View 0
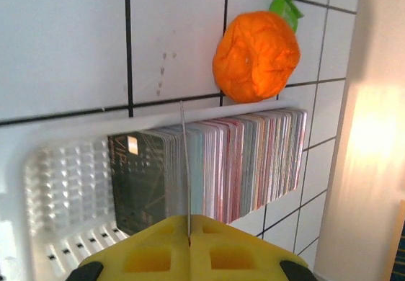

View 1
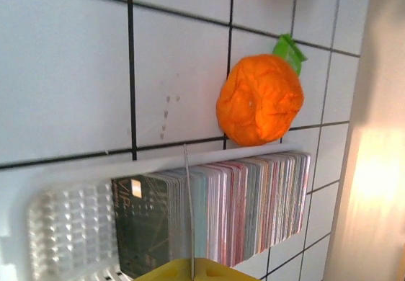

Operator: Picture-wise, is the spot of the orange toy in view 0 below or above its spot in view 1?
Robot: Above
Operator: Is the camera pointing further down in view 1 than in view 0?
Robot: No
